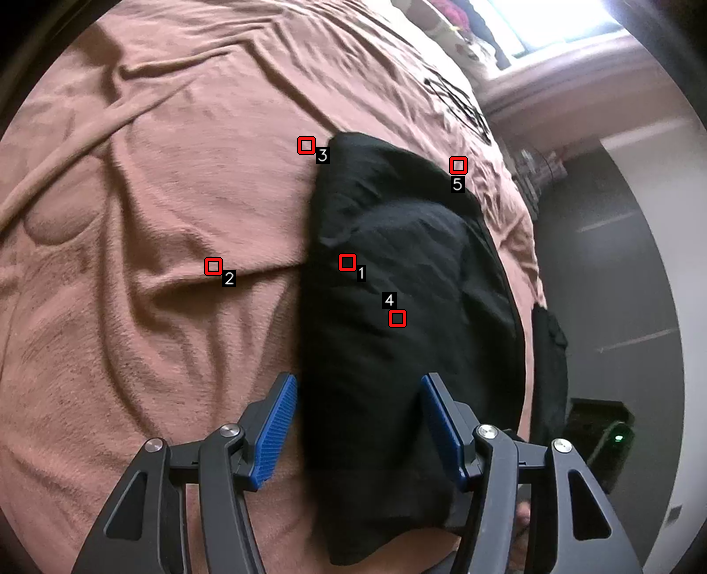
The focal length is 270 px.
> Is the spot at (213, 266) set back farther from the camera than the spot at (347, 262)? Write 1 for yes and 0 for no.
0
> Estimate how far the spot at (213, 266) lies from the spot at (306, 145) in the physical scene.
approx 0.122 meters
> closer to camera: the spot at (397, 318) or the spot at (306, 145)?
That's the spot at (397, 318).
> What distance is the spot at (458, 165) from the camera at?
The spot at (458, 165) sits about 0.359 meters away.
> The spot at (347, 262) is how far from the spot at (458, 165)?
Estimated: 0.343 meters.
